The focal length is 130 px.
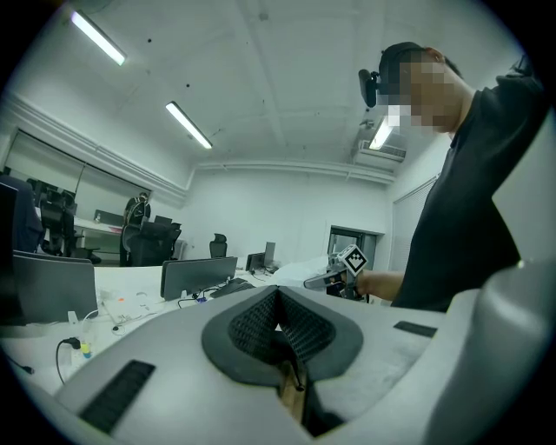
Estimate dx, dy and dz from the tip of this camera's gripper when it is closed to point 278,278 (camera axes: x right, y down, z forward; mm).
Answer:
(-4, 132, 309)

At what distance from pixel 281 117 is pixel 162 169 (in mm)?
3019

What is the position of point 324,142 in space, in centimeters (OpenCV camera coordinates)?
(101.0, -172.0, 248.4)

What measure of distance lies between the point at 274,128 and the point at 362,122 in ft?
5.498

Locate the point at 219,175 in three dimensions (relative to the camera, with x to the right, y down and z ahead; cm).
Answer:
(-163.0, -134.8, 340.8)

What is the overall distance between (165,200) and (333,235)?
174.76 inches

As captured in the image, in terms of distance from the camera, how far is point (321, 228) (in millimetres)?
2604

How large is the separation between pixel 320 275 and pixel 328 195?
264.6 centimetres

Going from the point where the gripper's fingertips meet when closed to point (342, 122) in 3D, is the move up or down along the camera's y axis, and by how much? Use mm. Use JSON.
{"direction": "up", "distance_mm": 1882}

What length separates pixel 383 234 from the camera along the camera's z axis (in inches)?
92.29

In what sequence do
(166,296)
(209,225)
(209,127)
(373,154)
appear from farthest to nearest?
(209,225)
(209,127)
(373,154)
(166,296)

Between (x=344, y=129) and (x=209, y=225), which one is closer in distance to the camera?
(x=344, y=129)

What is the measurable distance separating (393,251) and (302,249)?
1790 mm

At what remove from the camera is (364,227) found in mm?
2428

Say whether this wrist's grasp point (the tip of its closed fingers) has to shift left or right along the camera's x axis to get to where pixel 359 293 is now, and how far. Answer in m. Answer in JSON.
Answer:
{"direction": "right", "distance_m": 0.237}

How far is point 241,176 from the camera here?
3236 millimetres

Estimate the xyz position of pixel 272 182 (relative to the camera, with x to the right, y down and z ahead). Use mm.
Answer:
(-119, -967, 3024)

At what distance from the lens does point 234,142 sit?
2873 mm

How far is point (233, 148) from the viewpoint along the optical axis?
305.1 centimetres

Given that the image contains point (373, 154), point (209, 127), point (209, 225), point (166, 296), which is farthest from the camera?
point (209, 225)

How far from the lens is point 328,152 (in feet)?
8.909

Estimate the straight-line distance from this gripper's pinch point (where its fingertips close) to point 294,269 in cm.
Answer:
35.1

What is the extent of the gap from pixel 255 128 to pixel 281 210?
187.1cm

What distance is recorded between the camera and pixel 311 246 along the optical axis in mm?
2571

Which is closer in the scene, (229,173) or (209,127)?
(209,127)

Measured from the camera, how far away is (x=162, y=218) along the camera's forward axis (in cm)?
272.6
